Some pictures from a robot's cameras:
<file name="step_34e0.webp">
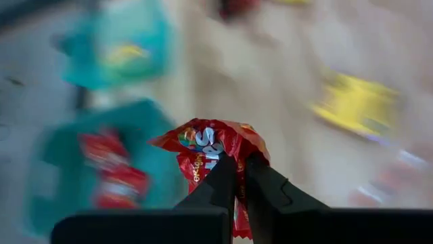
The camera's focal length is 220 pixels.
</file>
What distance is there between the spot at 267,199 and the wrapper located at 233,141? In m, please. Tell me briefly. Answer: My estimate is 0.042 m.
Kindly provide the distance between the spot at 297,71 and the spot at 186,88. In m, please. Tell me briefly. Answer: 0.170 m
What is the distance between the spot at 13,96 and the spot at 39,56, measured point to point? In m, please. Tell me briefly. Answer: Somewhere around 0.448 m.
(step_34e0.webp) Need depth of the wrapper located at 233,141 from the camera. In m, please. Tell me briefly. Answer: 0.102 m.
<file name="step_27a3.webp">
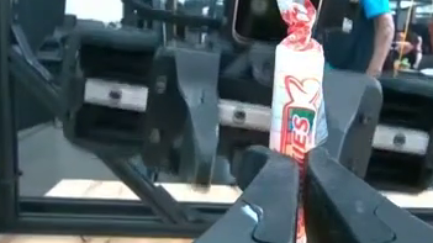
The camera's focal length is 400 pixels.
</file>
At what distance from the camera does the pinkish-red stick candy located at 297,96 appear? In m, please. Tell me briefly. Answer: It's roughly 0.111 m from the lens.
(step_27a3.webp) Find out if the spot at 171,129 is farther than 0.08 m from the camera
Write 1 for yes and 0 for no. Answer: 1
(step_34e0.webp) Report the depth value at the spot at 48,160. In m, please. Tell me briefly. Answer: Its depth is about 0.304 m.
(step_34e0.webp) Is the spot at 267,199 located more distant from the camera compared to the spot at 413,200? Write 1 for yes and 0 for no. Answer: 0
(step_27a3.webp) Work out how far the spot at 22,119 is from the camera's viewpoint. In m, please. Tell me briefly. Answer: I'd estimate 0.593 m.
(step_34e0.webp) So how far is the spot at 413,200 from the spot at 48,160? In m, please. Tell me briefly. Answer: Best guess: 0.440 m.
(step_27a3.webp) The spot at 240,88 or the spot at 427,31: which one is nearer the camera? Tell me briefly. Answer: Looks like the spot at 240,88.
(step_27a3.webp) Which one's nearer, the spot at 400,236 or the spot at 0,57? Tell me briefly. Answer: Closer: the spot at 400,236
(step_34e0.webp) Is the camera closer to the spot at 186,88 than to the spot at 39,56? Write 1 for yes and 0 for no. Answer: 1
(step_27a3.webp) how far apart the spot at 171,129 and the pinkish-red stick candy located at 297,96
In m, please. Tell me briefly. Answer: roughly 0.084 m
